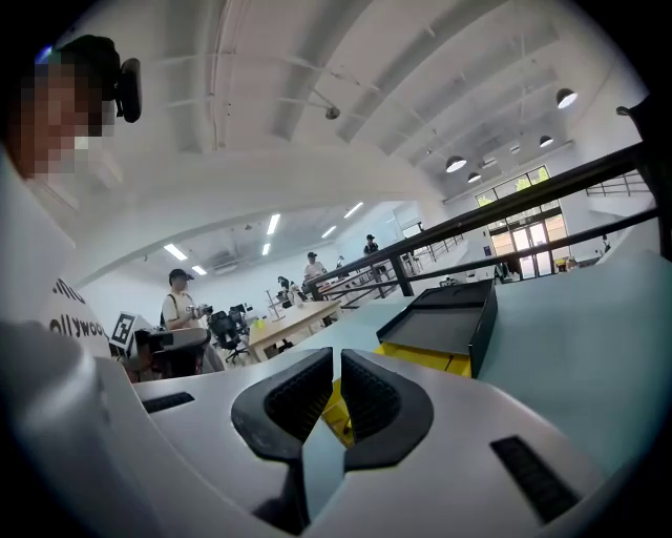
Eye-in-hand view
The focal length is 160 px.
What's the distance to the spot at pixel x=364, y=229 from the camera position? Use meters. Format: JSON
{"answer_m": 5.471}
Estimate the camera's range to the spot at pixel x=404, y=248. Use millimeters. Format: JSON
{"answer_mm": 838}
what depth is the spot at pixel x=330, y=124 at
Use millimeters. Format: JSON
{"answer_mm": 2401}
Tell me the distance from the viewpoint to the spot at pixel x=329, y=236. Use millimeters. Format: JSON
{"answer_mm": 5655}
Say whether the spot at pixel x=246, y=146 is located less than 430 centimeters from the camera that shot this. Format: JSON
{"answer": true}
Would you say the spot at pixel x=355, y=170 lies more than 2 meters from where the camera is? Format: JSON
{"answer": true}
